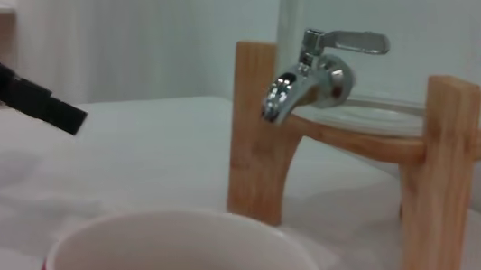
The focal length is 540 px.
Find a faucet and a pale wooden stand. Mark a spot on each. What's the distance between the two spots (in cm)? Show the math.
Faucet: at (319, 81), depth ≈ 31.7 cm
Pale wooden stand: at (436, 161), depth ≈ 30.6 cm
Gap across the image ≈ 7.7 cm
Depth gap = 31.7 - 30.6 = 1.1 cm
Total distance = √(gap across the image² + depth gap²) = √(7.7² + 1.1²) = 7.8 cm
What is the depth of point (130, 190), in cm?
48.9
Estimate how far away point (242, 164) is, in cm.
43.0
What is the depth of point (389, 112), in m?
0.35
